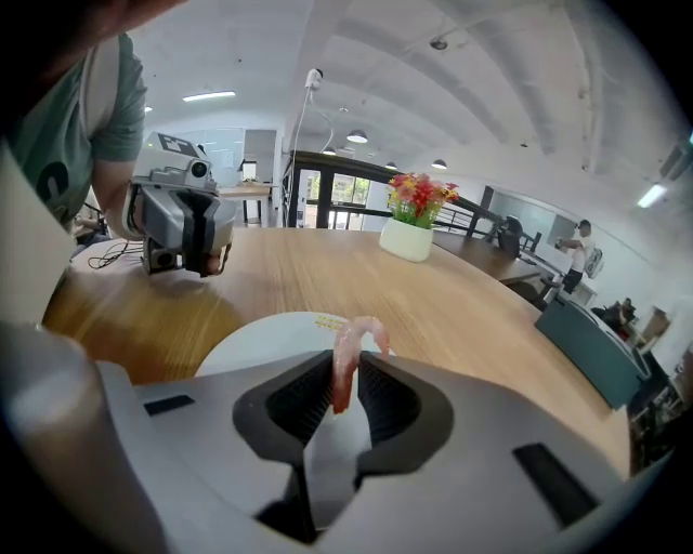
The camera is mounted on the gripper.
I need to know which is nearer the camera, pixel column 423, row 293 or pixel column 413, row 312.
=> pixel column 413, row 312
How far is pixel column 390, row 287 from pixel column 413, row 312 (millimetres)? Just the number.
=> 56
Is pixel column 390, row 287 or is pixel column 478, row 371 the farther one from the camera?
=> pixel column 390, row 287
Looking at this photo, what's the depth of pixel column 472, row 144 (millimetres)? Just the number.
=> 4009
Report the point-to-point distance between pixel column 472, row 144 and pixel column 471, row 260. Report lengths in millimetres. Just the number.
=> 6979
